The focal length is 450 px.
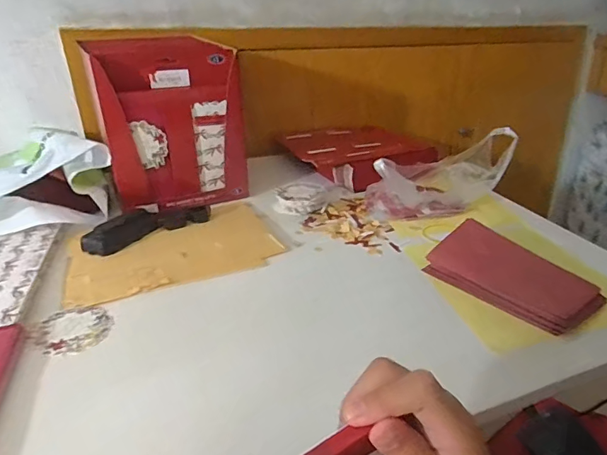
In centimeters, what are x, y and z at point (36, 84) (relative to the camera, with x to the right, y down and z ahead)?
(-46.9, -25.3, 83.2)

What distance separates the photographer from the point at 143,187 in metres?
0.702

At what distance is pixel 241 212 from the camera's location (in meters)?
0.725

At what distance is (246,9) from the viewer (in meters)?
0.896

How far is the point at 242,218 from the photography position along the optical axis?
0.704 metres

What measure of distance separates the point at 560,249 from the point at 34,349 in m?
0.645

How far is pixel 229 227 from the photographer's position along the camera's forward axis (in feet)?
2.217

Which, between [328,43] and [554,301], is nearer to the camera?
[554,301]

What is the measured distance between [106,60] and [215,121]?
6.55 inches

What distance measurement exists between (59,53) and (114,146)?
0.293m

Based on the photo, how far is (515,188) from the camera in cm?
146.9

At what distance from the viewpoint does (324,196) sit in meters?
0.750

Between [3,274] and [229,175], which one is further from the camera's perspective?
[229,175]

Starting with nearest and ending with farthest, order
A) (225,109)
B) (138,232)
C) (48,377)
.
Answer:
(48,377) < (138,232) < (225,109)

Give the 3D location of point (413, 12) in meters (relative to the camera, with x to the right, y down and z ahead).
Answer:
(0.260, -0.507, 1.035)

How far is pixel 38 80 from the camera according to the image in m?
0.831

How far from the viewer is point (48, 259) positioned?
60.9 cm

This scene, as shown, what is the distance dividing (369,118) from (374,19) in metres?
0.220

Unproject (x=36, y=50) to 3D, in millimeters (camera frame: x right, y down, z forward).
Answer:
(-460, -308, 817)

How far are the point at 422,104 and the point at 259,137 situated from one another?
1.474 ft

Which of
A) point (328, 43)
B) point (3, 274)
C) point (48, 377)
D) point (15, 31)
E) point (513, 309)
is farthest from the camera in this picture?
point (328, 43)

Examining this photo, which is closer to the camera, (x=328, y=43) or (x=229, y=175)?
(x=229, y=175)

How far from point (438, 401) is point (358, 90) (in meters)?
0.939
